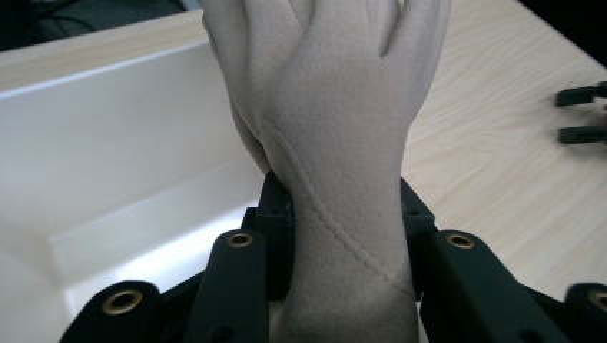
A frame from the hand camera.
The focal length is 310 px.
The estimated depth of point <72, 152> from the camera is 21 cm.
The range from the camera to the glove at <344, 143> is 8 cm.
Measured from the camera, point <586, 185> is 37 cm away.
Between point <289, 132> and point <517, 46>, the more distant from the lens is point <517, 46>.
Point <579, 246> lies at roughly 33 cm from the camera.
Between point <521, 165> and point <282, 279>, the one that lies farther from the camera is point <521, 165>.
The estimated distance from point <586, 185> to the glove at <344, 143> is 44 cm.
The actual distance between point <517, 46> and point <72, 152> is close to 60 cm.
